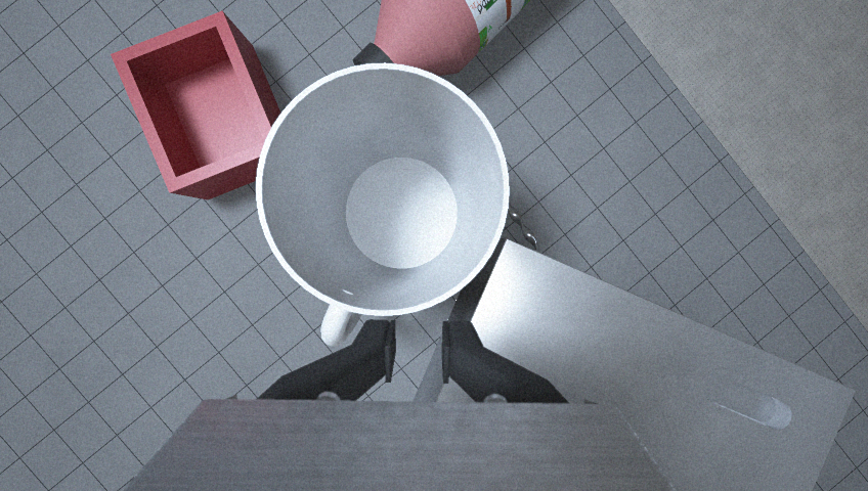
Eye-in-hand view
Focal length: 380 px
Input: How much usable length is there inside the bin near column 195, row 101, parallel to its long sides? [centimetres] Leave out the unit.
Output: 7.1
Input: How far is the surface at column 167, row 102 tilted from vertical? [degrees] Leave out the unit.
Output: 1
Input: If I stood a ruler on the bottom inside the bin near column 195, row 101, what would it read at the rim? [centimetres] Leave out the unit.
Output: 3.2
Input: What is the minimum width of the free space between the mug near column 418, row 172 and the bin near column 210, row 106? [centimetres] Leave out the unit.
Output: 3.3
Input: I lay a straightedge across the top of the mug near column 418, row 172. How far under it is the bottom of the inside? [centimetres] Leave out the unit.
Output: 11.5
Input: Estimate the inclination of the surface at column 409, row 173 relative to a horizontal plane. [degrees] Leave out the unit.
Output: 0
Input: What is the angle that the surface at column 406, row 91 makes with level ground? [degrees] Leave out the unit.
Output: 89
